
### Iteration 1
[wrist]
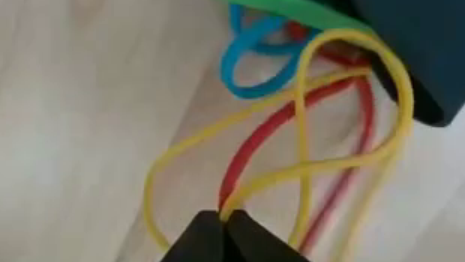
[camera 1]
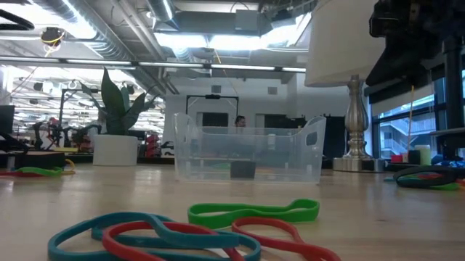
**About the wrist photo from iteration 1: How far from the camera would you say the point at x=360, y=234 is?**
Around 160 millimetres

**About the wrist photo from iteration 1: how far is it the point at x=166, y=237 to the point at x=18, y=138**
Around 51 millimetres


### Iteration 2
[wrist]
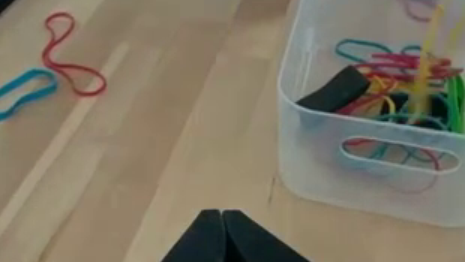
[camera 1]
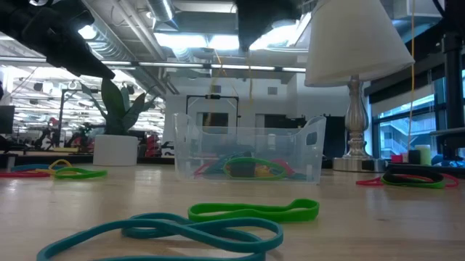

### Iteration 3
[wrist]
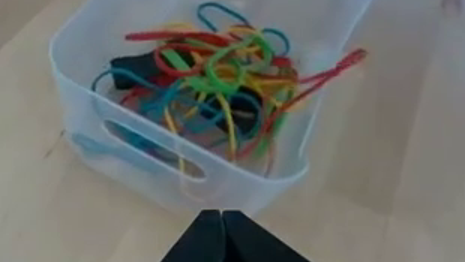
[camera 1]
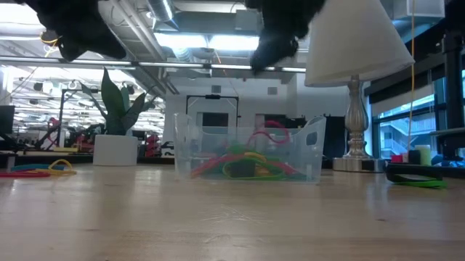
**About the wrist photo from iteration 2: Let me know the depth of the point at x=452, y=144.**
Around 258 millimetres

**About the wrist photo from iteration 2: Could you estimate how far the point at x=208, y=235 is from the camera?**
Around 90 millimetres

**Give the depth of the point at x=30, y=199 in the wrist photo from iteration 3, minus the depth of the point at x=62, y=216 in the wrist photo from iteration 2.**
-43 millimetres

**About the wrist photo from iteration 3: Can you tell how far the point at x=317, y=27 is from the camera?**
Around 421 millimetres

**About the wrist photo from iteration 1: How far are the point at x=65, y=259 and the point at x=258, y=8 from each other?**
Around 88 millimetres

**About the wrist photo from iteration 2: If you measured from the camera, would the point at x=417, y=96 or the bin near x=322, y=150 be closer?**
The bin near x=322, y=150

